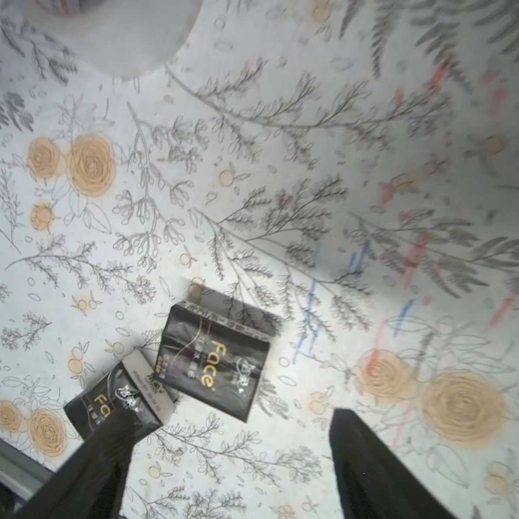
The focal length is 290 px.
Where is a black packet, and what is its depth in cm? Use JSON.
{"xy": [211, 352], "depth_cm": 16.6}
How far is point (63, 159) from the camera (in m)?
0.205
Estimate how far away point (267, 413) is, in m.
0.186
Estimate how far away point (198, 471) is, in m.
0.203
